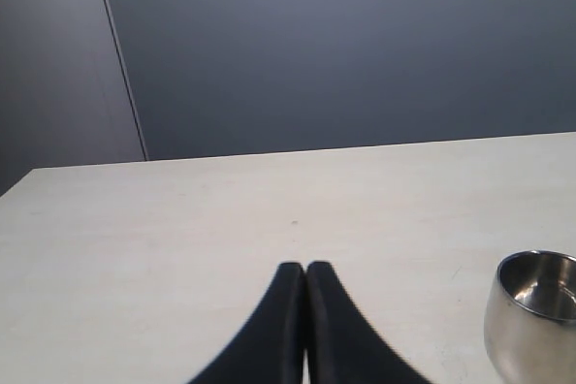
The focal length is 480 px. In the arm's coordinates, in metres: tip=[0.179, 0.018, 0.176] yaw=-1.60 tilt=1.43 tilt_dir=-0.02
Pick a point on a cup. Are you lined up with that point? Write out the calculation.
Cup: at (551, 325)
Where the gripper would land if lowered vertically: below the image
Error right in the image ≈ 0.148 m
Error up in the image ≈ 0.127 m
Image right, in the arm's axes = (cos(yaw), sin(yaw)) = (cos(-1.60), sin(-1.60)) = (-0.029, -1.000)
Image up, in the arm's axes = (-sin(yaw), cos(yaw)) = (1.000, -0.029)
Move = error right × image right + error up × image up = 0.148 × (-0.029, -1.000) + 0.127 × (1.000, -0.029) = (0.123, -0.152) m
Goal = tip + move = (0.179, 0.018) + (0.123, -0.152) = (0.302, -0.134) m
Distance to move = √(0.123² + (-0.152)²) = 0.196 m
Lined up (within 0.02 m)? 0.196 ≥ 0.02, so no
